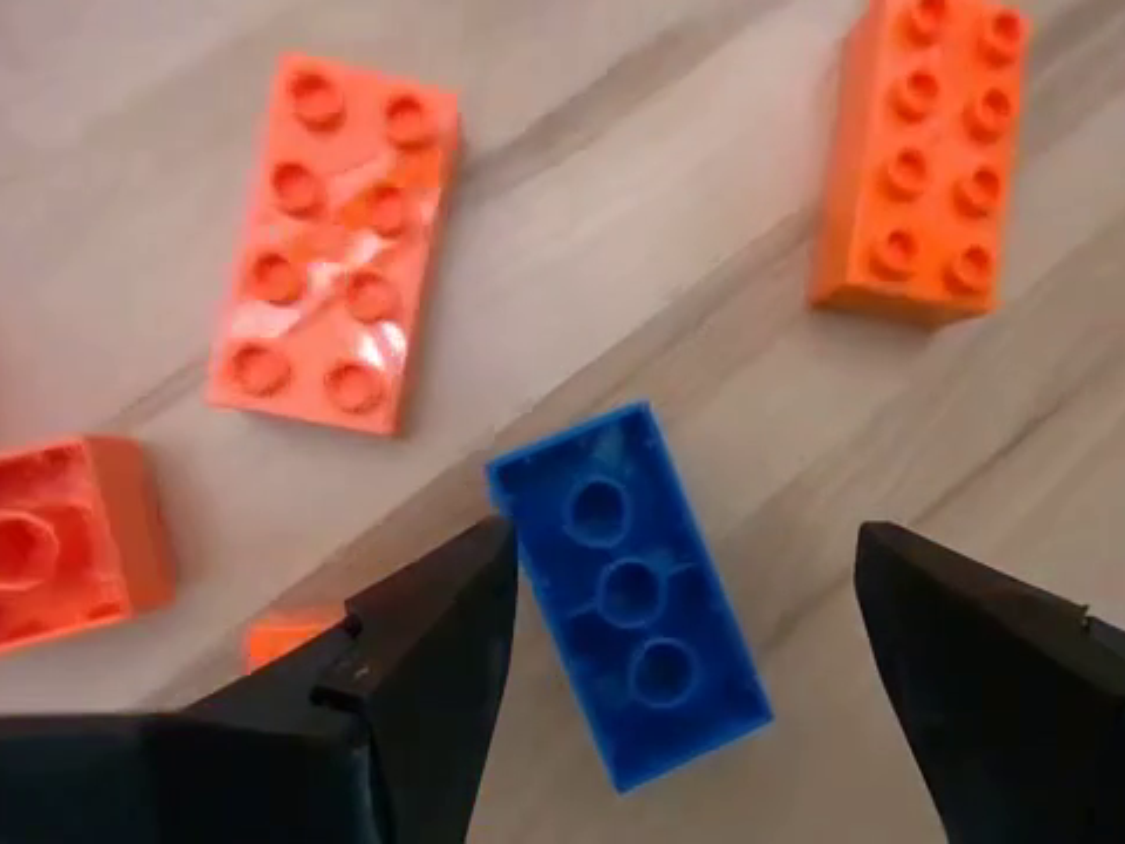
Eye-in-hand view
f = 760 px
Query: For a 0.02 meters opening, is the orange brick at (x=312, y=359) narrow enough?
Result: no
